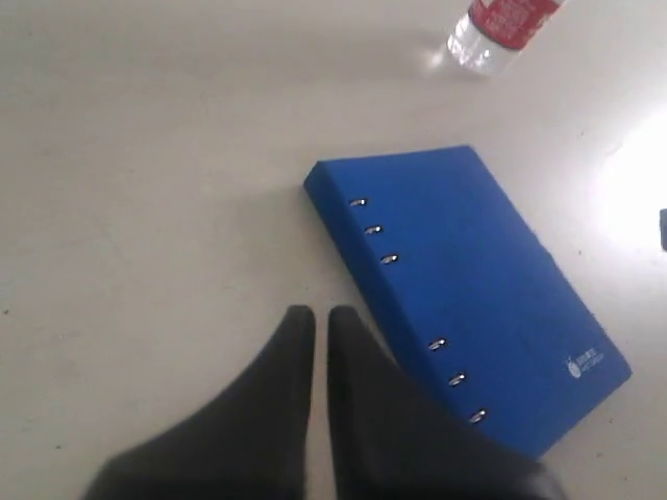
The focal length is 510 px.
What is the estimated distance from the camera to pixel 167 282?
0.252 metres

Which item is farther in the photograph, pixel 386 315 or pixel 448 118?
pixel 448 118

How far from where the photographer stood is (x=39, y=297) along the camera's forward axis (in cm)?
22.8

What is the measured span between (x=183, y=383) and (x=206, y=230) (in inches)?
3.24

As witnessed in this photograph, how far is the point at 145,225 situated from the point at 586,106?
43.7 centimetres

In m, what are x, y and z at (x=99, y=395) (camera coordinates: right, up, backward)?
(-0.096, -0.070, -0.215)

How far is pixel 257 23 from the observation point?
0.392 meters

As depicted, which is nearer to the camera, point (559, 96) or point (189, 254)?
point (189, 254)

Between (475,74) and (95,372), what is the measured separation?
0.390 m

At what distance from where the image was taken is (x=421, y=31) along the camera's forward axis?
0.471 m

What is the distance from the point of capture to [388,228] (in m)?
0.287

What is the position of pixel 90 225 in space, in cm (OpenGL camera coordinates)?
(-11.9, 0.1, -25.5)

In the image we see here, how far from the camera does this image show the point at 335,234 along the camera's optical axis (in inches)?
11.81

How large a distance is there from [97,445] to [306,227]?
151 mm

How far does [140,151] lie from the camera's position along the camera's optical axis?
0.949 feet

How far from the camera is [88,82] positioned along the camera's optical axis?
0.302 m

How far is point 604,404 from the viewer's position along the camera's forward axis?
0.311 metres

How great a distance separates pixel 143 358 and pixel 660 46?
0.741m

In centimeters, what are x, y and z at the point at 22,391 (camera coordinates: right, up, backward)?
(-12.3, -6.5, -20.6)

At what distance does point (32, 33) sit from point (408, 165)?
23.8cm
